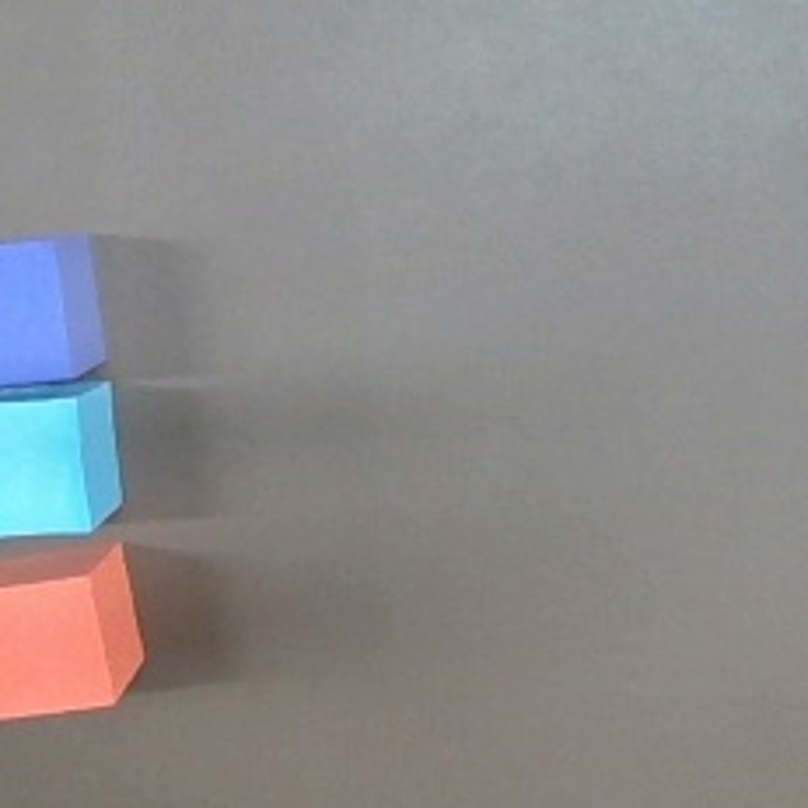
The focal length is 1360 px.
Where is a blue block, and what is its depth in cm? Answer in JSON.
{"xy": [15, 316], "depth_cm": 57.5}
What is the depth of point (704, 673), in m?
0.65
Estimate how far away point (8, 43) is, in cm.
60.8
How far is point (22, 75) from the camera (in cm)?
61.0
